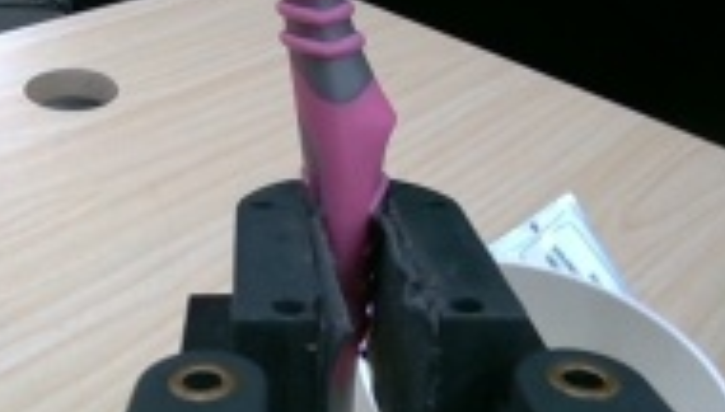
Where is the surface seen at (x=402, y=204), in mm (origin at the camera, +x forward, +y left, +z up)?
(101, -4, 0)

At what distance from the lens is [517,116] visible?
0.49 metres

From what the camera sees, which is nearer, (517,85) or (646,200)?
(646,200)

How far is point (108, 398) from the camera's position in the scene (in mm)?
265

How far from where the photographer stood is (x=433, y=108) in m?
0.48

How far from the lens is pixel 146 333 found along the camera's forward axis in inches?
11.56

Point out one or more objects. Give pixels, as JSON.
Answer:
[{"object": "white mug", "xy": [612, 345]}]

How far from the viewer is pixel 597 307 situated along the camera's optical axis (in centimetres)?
19.7

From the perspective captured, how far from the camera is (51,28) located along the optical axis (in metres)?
0.49

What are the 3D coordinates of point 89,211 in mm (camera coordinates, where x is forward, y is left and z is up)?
(347, 118, -2)

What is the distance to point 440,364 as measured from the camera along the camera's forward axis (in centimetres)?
7.8

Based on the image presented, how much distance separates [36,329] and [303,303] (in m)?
0.24

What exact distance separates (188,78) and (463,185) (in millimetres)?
168

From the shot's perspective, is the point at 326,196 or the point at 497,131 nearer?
the point at 326,196

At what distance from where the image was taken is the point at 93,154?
1.257ft

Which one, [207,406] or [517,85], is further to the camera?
[517,85]

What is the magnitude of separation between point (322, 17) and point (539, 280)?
0.12 metres

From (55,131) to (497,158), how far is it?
0.23m
